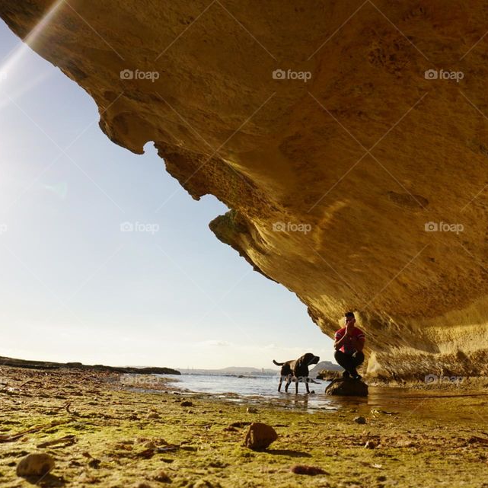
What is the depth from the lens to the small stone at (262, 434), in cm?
253.7
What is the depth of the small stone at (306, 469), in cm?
202.7
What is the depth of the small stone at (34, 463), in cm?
180.8
